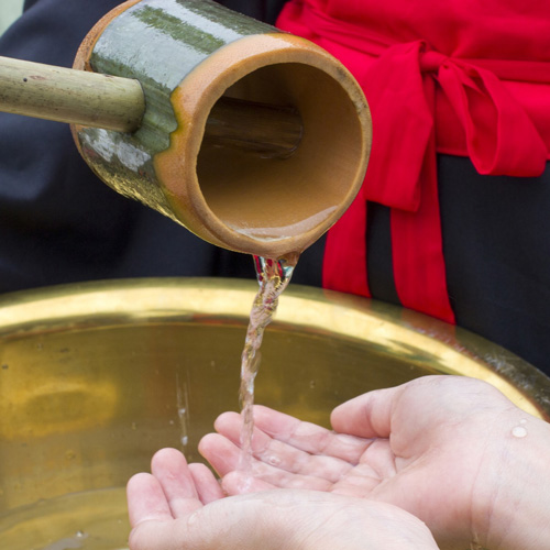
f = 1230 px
the jug mouth opening width estimate (centimeters):
10.0
measured depth of the jug mouth opening (centimeters):
58.6
